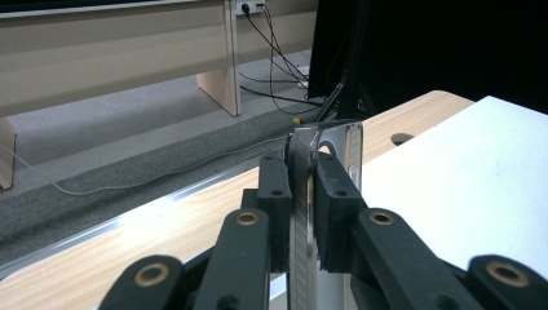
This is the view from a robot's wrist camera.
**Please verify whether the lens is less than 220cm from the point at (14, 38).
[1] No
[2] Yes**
2

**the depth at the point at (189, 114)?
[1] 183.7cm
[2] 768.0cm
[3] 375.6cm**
1

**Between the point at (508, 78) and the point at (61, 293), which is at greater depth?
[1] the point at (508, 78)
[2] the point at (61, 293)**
1

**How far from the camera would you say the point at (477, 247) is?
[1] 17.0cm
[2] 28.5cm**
2

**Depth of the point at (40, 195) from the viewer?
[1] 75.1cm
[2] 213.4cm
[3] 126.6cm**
3

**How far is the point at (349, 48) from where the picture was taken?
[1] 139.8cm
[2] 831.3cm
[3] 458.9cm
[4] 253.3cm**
1

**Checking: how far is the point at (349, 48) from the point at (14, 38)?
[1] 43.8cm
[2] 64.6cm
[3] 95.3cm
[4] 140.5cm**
4

